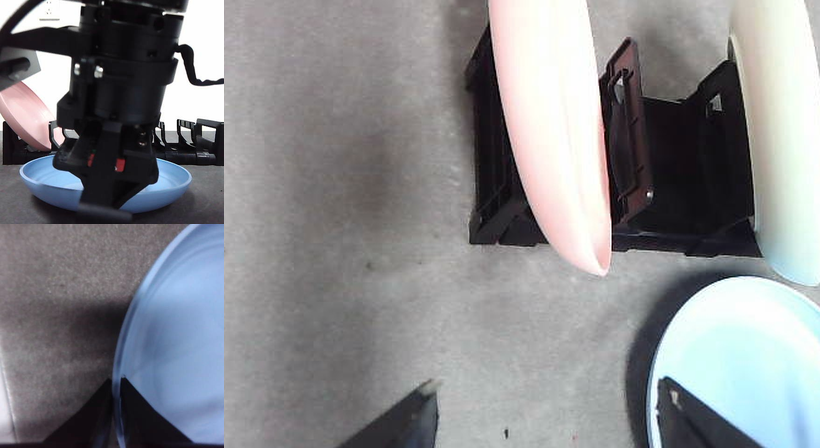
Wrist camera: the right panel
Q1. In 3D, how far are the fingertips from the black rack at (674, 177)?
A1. 0.320 m

